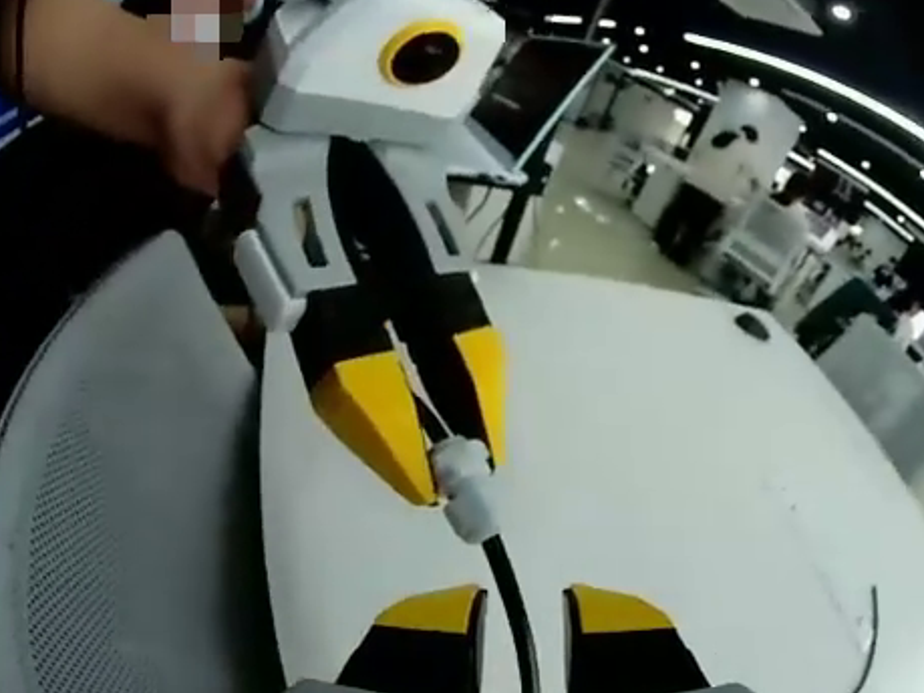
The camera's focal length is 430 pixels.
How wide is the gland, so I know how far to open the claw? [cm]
1.5
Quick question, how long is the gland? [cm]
3.0
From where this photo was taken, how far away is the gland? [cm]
11.6
